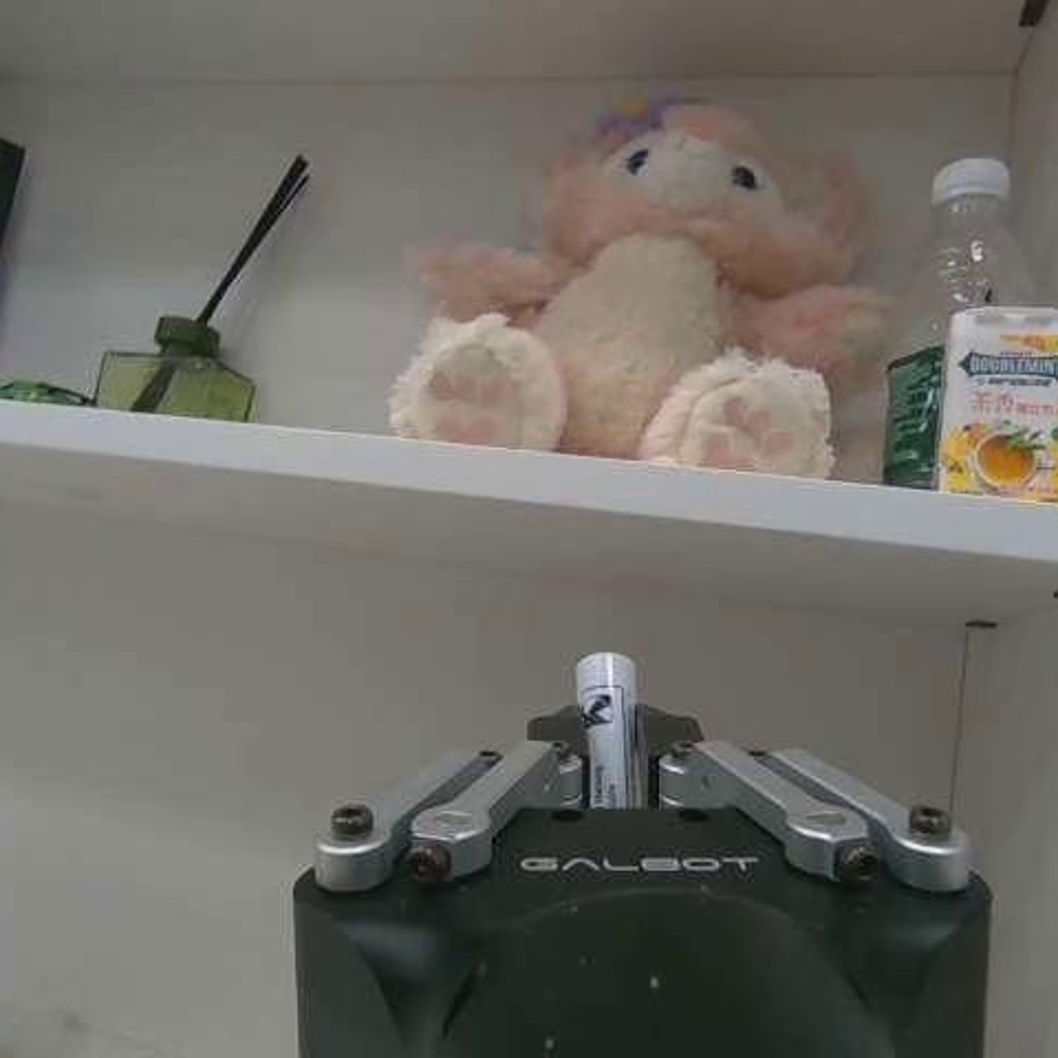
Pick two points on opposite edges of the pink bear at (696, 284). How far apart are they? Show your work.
Actual span ≈ 23.1 cm
Edges: (426, 257), (884, 303)
Span in pixels = √((884 - 426)² + (303 - 257)²) = 460 px
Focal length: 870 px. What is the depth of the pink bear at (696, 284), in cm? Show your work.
Distance from the camera = focal length × actual span / span in pixels = 870 × 23.1 / 460 = 43.7 cm
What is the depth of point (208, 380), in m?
0.554
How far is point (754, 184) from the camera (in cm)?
45.0
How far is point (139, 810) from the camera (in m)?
0.558
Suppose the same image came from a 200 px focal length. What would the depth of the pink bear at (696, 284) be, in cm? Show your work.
Distance from the camera = focal length × actual span / span in pixels = 200 × 23.1 / 460 = 10.0 cm
